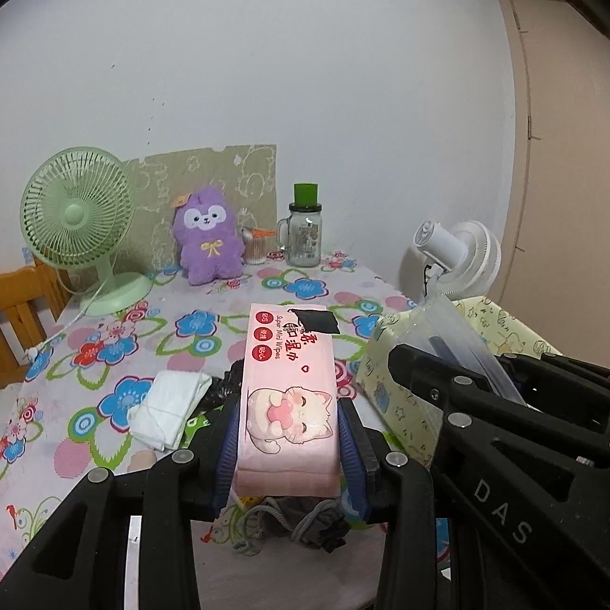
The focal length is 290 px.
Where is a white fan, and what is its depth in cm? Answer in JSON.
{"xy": [464, 253], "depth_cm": 72.3}
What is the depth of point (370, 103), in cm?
59.1
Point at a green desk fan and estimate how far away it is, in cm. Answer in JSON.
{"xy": [78, 202], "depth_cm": 33.3}
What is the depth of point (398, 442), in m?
0.27
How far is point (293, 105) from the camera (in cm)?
55.2
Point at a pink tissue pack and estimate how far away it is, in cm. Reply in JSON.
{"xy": [287, 454], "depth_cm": 10.1}
